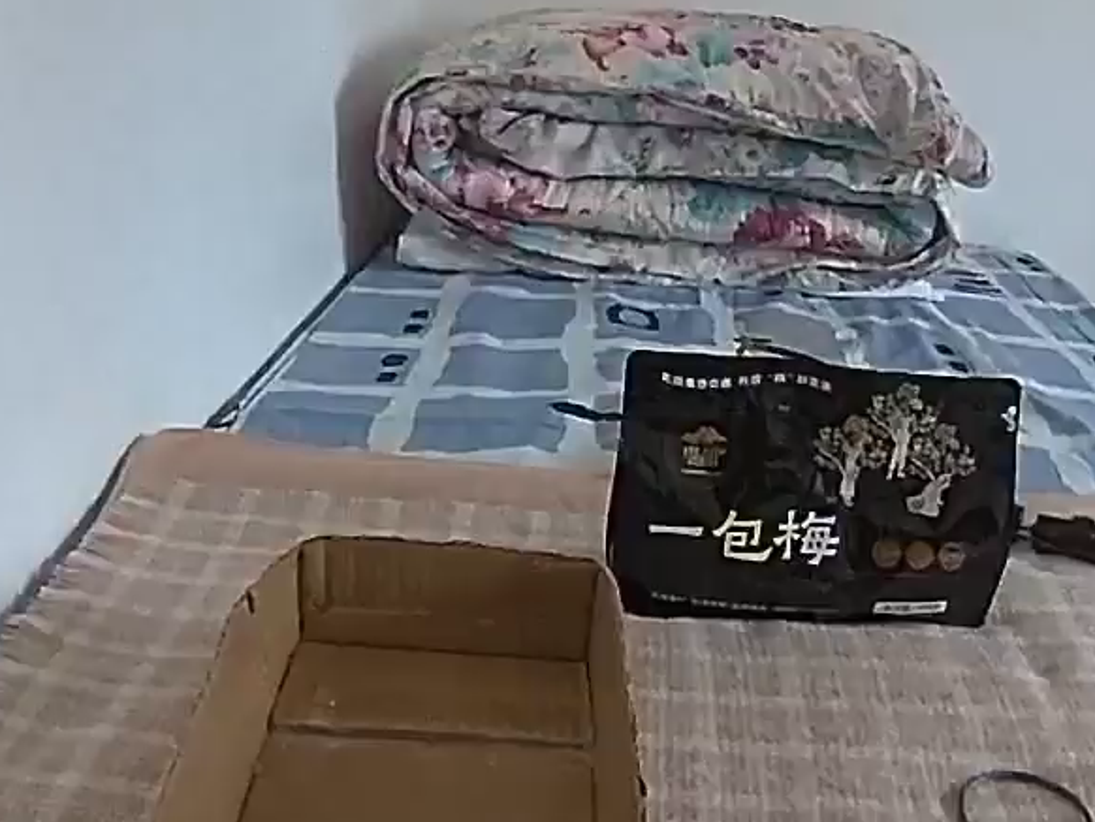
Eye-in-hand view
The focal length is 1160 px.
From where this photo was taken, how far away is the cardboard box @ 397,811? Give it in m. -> ~0.494 m
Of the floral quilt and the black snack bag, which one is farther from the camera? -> the floral quilt
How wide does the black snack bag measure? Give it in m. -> ~0.146 m
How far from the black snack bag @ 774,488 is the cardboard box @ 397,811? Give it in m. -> ~0.285 m
